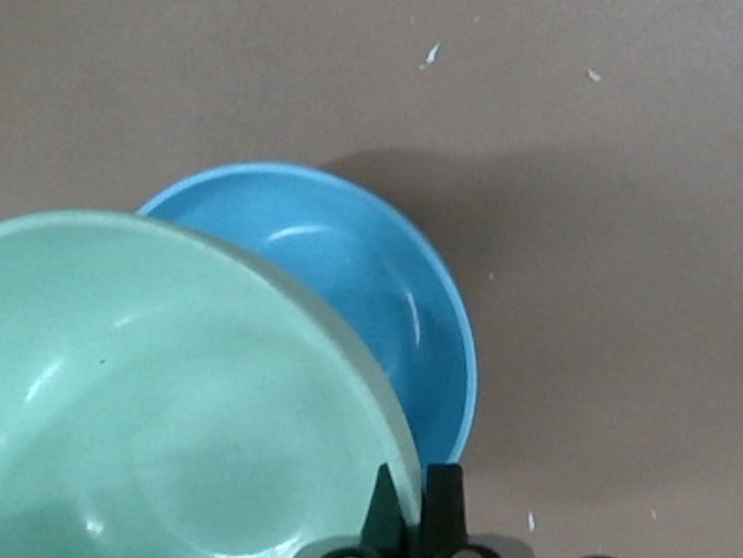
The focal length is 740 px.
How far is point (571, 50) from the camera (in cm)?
26.3
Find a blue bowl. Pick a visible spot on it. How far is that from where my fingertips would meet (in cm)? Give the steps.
Where the fingertips would meet: at (422, 503), depth ≈ 16.4 cm
Blue bowl: at (383, 304), depth ≈ 26.4 cm
Forward = object depth − fingertip depth = 26.4 − 16.4 = 10.0 cm
Right of the fingertips ≈ -2.0 cm
Down from the fingertips ≈ -3.5 cm
Total distance = √(forward² + right² + down²) = √(10.0² + (-2.0)² + (-3.5)²) = 10.8 cm
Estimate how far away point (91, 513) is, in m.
0.177
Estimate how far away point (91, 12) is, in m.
0.287
